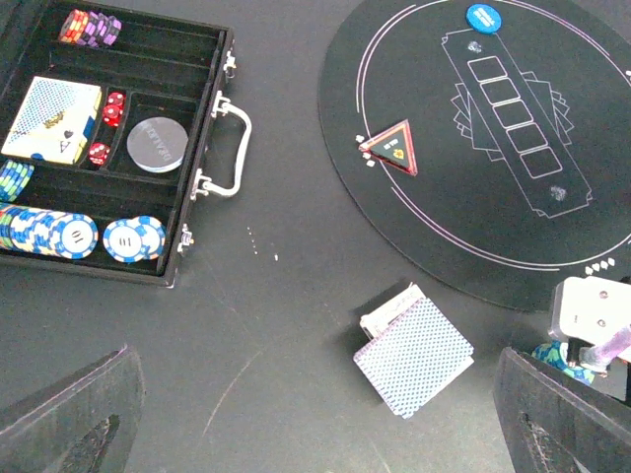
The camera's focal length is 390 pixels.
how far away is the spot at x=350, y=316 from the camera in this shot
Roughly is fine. 15 inches.
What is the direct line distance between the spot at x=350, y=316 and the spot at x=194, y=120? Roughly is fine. 10 inches.
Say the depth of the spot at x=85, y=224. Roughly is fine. 14 inches.
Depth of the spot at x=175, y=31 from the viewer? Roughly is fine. 17 inches.
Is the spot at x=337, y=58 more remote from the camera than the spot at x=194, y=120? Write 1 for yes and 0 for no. 1
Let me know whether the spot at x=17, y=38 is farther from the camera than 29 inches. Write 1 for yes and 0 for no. 0
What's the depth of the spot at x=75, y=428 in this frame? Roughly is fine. 3 inches.
